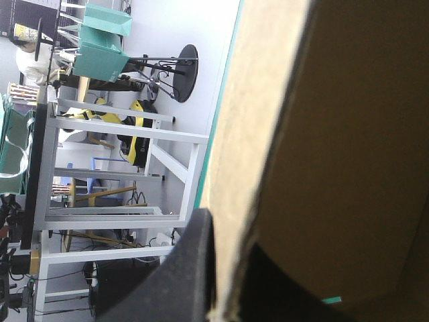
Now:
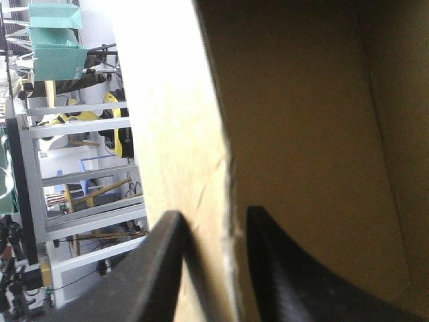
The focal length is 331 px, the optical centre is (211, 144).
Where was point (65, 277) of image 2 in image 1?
[51, 269]
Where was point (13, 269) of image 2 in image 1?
[5, 249]
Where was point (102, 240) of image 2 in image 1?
[94, 242]
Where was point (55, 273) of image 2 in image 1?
[43, 263]
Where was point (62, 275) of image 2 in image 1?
[48, 267]
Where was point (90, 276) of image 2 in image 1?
[75, 274]
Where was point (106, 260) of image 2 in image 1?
[94, 263]
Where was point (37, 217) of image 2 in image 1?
[40, 203]
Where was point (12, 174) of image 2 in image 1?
[28, 157]
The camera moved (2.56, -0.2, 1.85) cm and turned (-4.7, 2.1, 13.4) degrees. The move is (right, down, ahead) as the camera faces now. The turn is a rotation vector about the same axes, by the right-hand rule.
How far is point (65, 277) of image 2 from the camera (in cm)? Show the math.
In image 1: (51, 269)
Lens distortion: small
With the camera's turn undone = (51, 269) rotated by (4.7, -2.1, -13.4) degrees = (71, 275)
Parallax in x = 71 - 65 = 6 px, too small to triangulate
Estimated depth ~ 211.0 cm
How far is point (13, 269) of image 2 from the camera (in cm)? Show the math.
In image 1: (5, 249)
Lens distortion: small
With the camera's turn undone = (5, 249) rotated by (4.7, -2.1, -13.4) degrees = (21, 268)
Parallax in x = 21 - 13 = 8 px, too small to triangulate
Estimated depth ~ 192.0 cm
